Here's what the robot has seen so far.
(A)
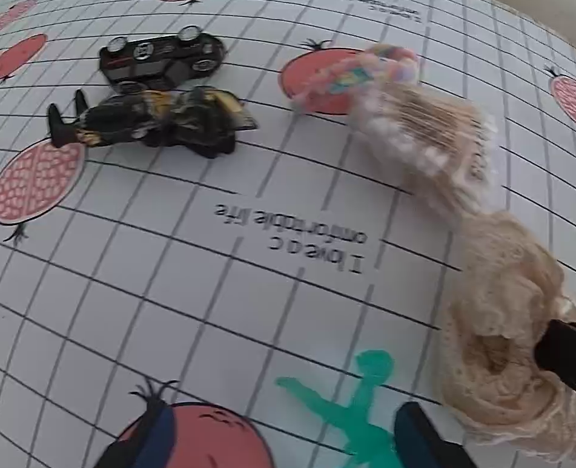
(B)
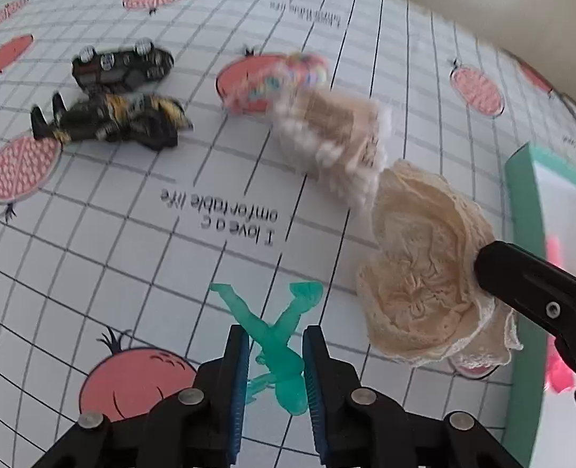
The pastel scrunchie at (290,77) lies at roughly 16 centimeters from the camera.
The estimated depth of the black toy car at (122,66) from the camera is 17 centimeters.
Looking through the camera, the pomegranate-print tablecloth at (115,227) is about 16 centimeters away.
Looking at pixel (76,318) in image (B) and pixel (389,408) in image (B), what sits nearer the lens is pixel (389,408) in image (B).
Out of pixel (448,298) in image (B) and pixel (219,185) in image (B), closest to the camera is pixel (448,298) in image (B).
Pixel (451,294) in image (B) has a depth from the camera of 12 centimeters.
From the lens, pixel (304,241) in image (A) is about 16 centimeters away.
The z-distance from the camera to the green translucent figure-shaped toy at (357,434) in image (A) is 12 centimeters.
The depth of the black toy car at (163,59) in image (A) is 18 centimeters.
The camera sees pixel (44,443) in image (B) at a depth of 11 centimeters.
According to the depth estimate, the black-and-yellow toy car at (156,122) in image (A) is 16 centimeters from the camera.
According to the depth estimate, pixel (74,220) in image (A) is 16 centimeters from the camera.
